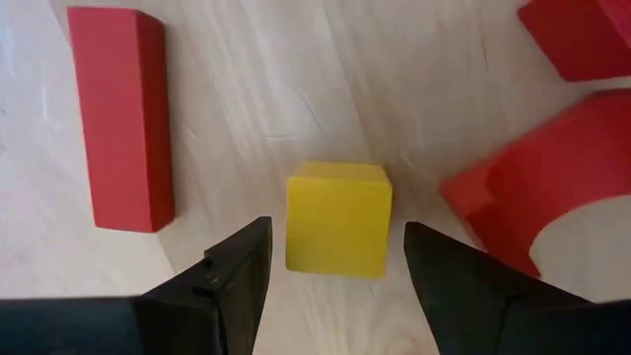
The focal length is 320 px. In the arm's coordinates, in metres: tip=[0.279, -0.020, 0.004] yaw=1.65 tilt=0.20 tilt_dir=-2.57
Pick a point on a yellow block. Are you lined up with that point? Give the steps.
Yellow block: at (337, 217)
Where the gripper would land: (347, 236)
Error right in the picture ≈ -0.003 m
Error up in the picture ≈ 0.012 m
Picture right, in the arm's axes = (cos(yaw), sin(yaw)) = (cos(1.65), sin(1.65)) = (-0.079, 0.997)
Picture up, in the arm's axes = (-sin(yaw), cos(yaw)) = (-0.997, -0.079)
Move = error right * picture right + error up * picture up = -0.003 * (-0.079, 0.997) + 0.012 * (-0.997, -0.079) = (-0.012, -0.004) m
Goal = tip + move = (0.279, -0.020) + (-0.012, -0.004) = (0.267, -0.024) m
Length of the move = sqrt((-0.012)^2 + (-0.004)^2) = 0.013 m
Lined up (within 0.02 m)? 0.013 < 0.02, so yes
